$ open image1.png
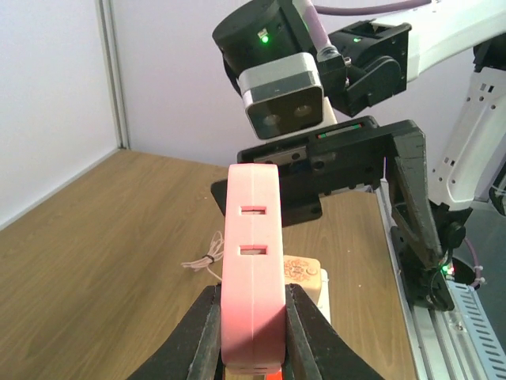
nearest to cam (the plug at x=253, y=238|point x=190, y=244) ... the plug at x=253, y=238
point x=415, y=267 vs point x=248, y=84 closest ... point x=248, y=84
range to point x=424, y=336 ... 44.3 cm
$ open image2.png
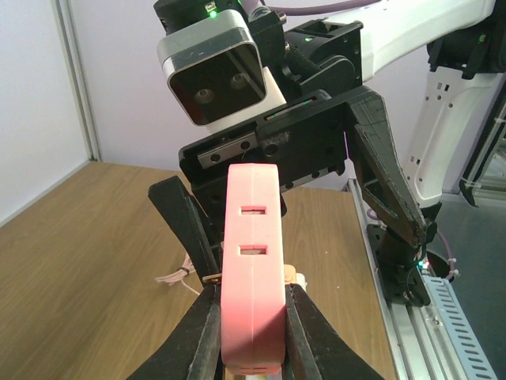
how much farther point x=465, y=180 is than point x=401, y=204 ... 64.3 cm
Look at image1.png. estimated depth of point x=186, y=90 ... 81.0 cm
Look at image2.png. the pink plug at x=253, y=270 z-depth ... 8.1 cm
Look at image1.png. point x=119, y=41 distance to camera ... 78.5 cm
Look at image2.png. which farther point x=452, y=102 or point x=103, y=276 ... point x=103, y=276
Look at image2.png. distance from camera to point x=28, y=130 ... 66.7 cm
